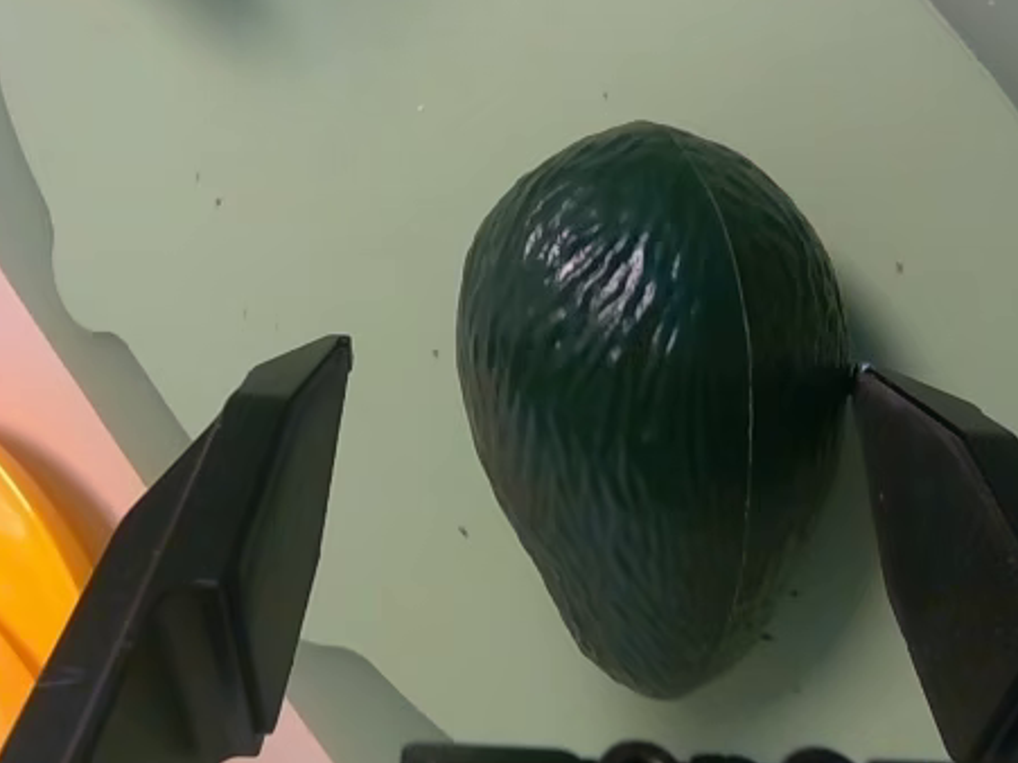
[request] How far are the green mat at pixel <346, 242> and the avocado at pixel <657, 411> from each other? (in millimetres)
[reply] 123 millimetres.
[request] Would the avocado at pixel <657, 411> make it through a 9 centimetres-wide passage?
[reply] Yes.
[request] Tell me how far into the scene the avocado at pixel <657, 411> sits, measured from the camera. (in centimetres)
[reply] 11.6 centimetres.
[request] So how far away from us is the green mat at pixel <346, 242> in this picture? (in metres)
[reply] 0.218 metres.
